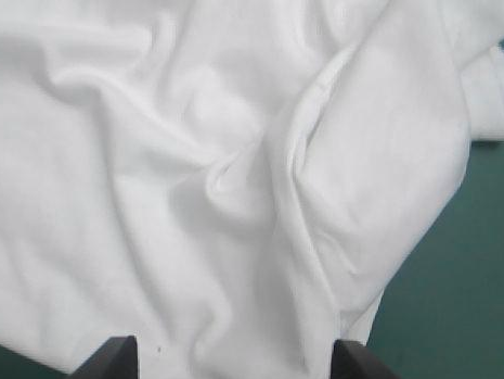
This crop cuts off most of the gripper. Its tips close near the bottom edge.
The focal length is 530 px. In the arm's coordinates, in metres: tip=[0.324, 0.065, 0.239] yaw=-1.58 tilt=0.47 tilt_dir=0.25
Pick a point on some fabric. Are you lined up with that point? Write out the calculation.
Fabric: pixel (208, 179)
Going straight down, the gripper lands at: (264, 329)
Gap right in the image ≈ -0.030 m
Gap up in the image ≈ 0.073 m
Image right, in the arm's axes = (cos(yaw), sin(yaw)) = (cos(-1.58), sin(-1.58)) = (-0.009, -1.000)
Image up, in the arm's axes = (-sin(yaw), cos(yaw)) = (1.000, -0.009)
Move = gap right × image right + gap up × image up = -0.030 × (-0.009, -1.000) + 0.073 × (1.000, -0.009) = (0.073, 0.029) m
Goal = tip + move = (0.324, 0.065) + (0.073, 0.029) = (0.397, 0.094) m
Length of the move = √(0.073² + 0.029²) = 0.079 m
Lined up (within 0.02 m)? 0.079 ≥ 0.02, so no
